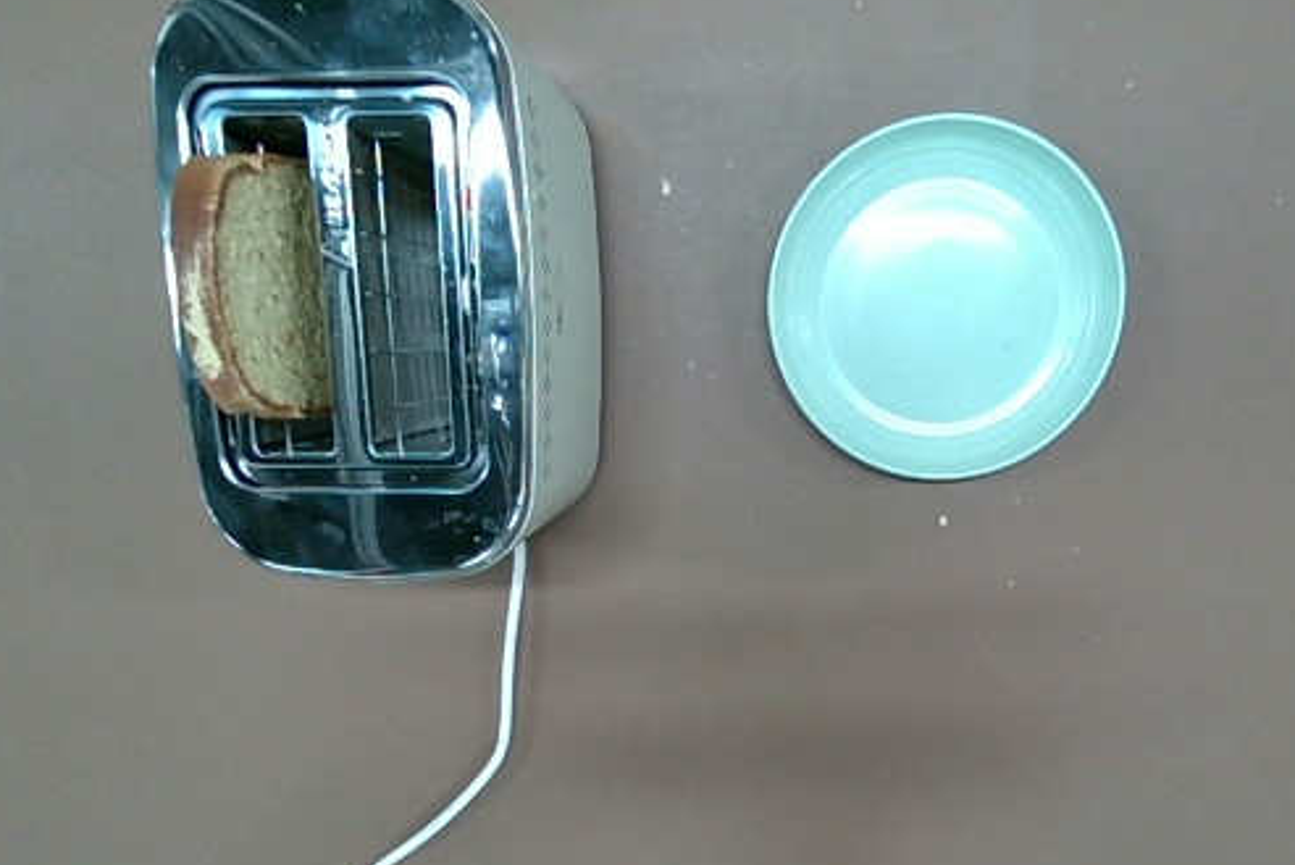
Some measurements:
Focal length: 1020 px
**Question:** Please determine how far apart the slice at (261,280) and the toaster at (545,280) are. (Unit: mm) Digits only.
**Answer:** 116

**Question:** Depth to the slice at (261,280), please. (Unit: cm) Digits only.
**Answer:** 40.9

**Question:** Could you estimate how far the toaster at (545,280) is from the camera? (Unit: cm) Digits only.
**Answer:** 45.5

